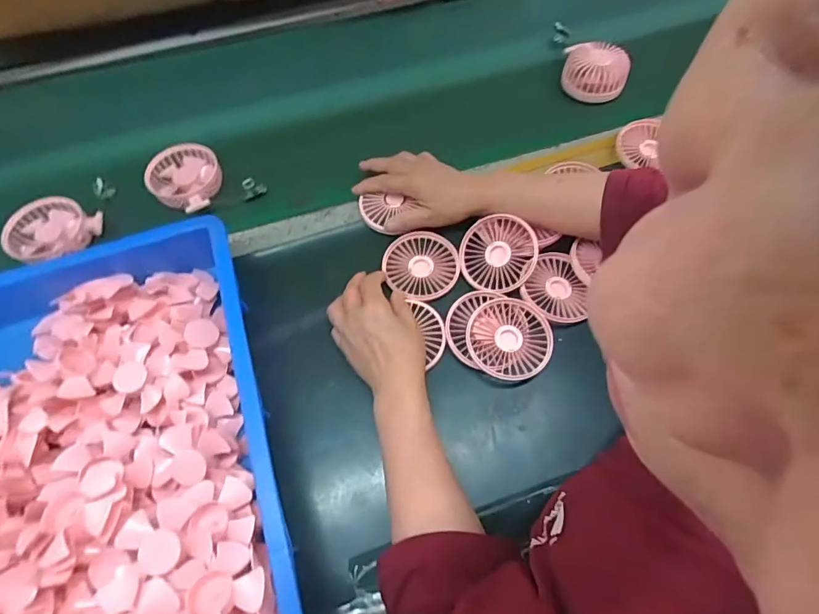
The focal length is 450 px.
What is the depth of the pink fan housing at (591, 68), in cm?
65.1
